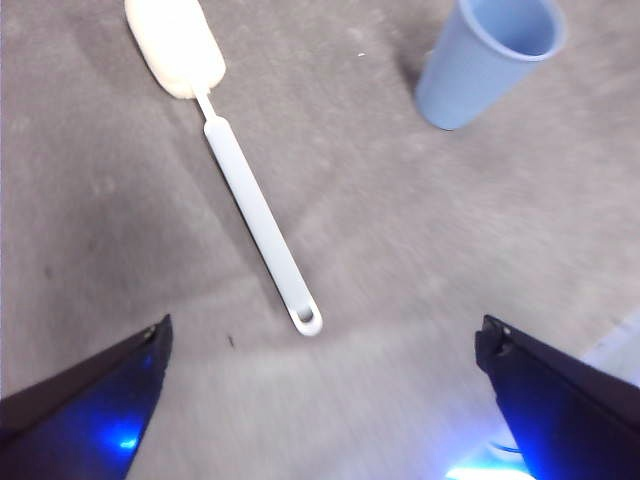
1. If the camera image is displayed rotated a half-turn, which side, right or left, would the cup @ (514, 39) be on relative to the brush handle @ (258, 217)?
Left.
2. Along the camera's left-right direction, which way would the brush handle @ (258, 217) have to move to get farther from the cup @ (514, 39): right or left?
Left.
